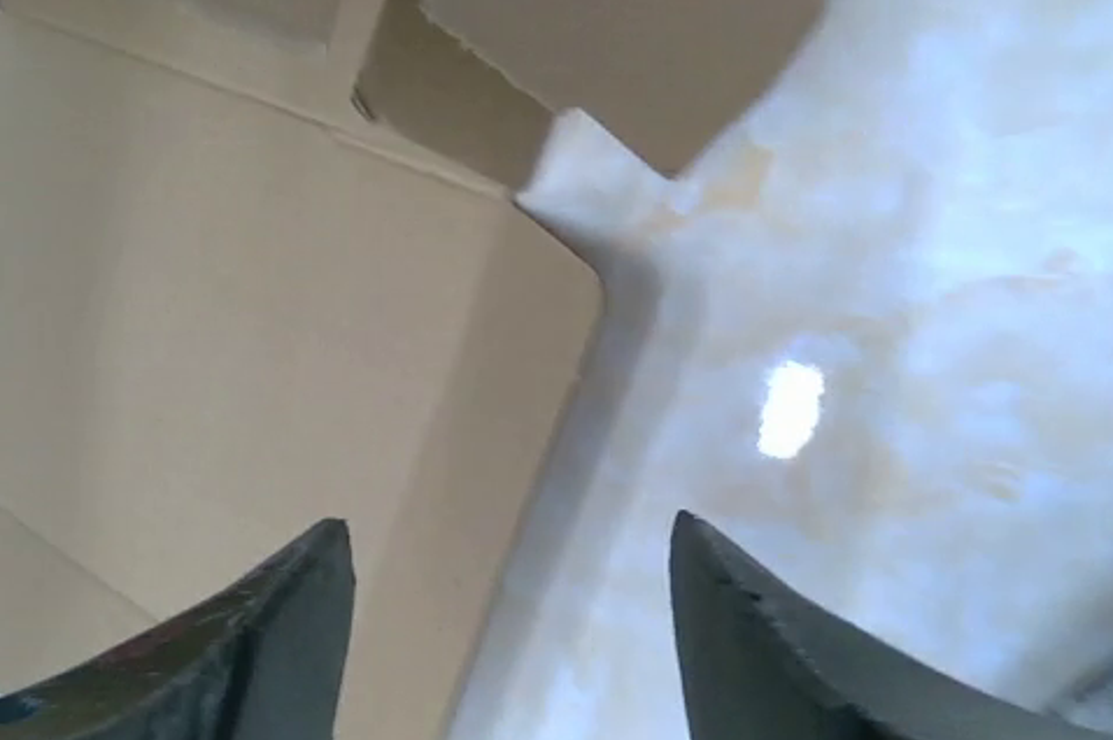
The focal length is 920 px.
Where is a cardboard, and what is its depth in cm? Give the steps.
Pixel: (171, 317)
Edge pixels: (90, 571), (274, 111)
Span in pixels = √((274 − 90)² + (571 − 111)²) = 495 px
Actual span ≈ 18.2 cm
Depth = focal length × actual span / span in pixels = 920 × 18.2 / 495 = 33.8 cm
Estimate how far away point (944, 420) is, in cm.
21.6
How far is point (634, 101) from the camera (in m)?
0.198
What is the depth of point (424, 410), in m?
0.277
